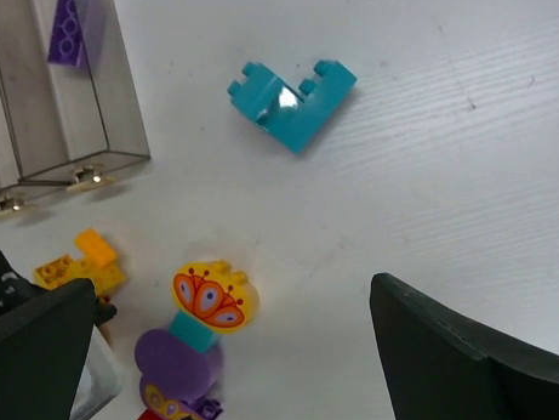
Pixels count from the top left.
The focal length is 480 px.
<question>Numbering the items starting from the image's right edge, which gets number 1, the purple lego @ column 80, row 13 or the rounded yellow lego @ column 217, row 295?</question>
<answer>the rounded yellow lego</answer>
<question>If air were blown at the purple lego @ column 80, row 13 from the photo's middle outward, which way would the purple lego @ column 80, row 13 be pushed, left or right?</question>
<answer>left</answer>
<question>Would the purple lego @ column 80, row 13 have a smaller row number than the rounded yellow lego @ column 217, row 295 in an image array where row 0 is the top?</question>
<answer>yes</answer>
